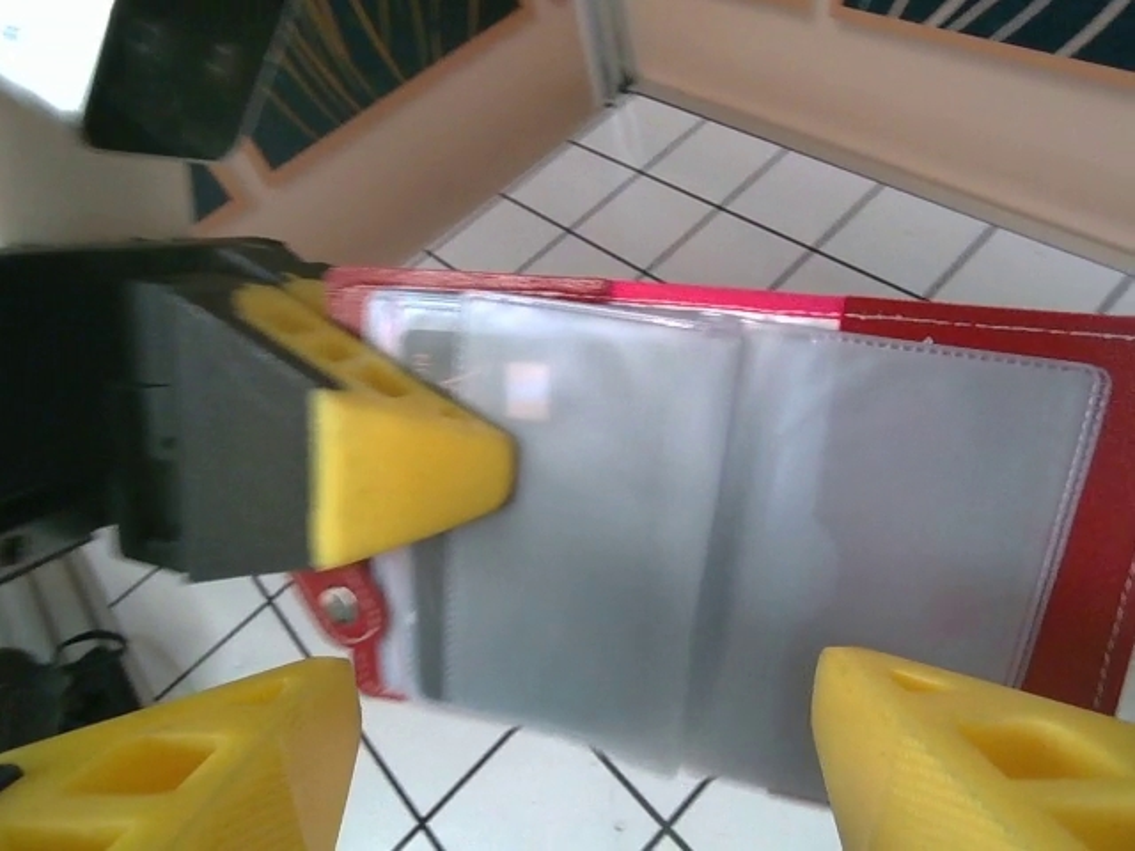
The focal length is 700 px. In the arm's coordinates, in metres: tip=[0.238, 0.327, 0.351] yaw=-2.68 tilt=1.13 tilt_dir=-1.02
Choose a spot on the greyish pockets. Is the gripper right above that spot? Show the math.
Greyish pockets: at (710, 515)
Going straight down, the gripper lands: below the picture
Offset right in the picture ≈ 0.020 m
Offset up in the picture ≈ 0.039 m
Picture right, in the arm's axes = (cos(yaw), sin(yaw)) = (cos(-2.68), sin(-2.68)) = (-0.895, -0.445)
Picture up, in the arm's axes = (-sin(yaw), cos(yaw)) = (0.445, -0.895)
Move = offset right * picture right + offset up * picture up = 0.020 * (-0.895, -0.445) + 0.039 * (0.445, -0.895) = (-0.001, -0.044) m
Goal = tip + move = (0.238, 0.327) + (-0.001, -0.044) = (0.237, 0.283) m
Distance to move = sqrt((-0.001)^2 + (-0.044)^2) = 0.044 m
Lined up (within 0.02 m)? 0.044 >= 0.02, so no
